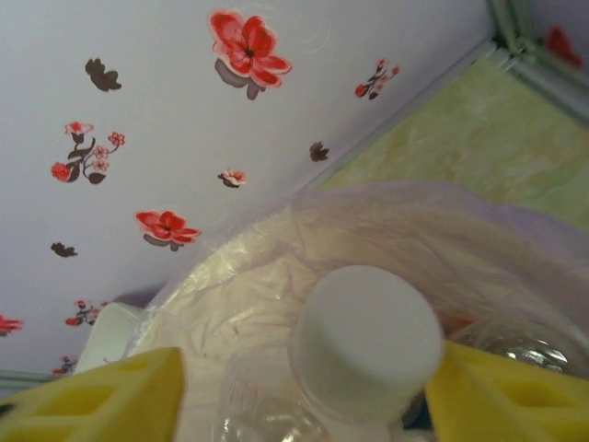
Depth of pixel (212, 75) from the viewer? Report lengths in cm. 45.5 cm
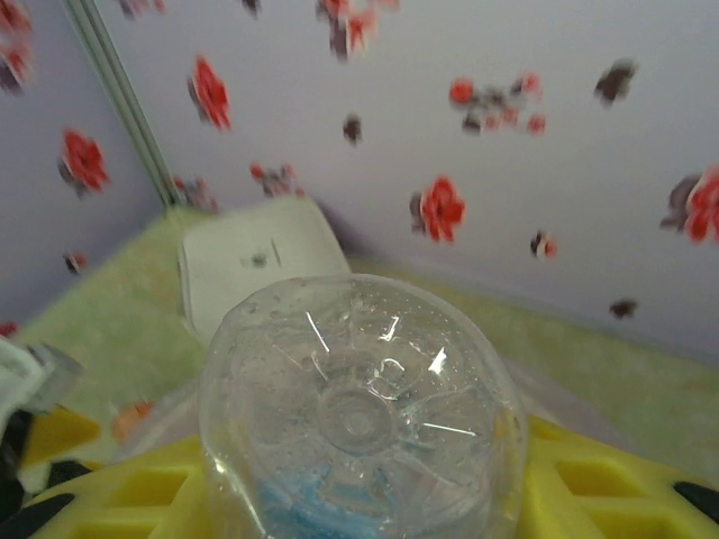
Depth of pixel (312, 89) from the viewer? Report lengths in cm. 62.2 cm
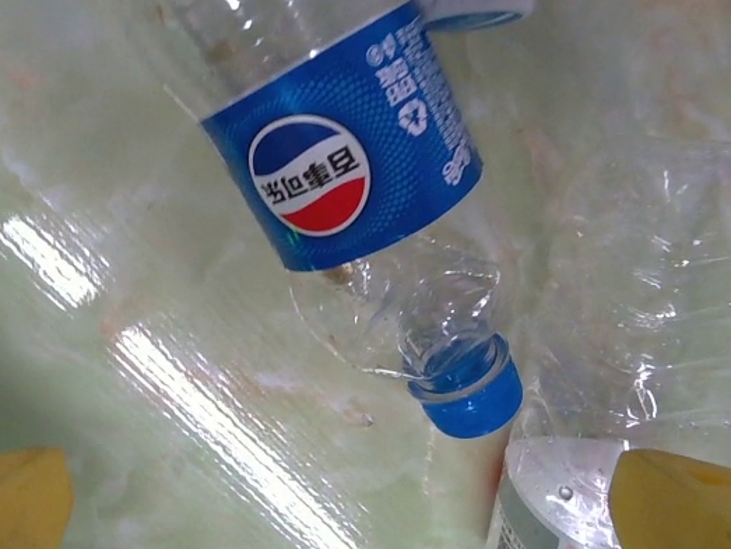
Depth of pixel (703, 0) from the viewer? Report lengths in cm. 17.8 cm
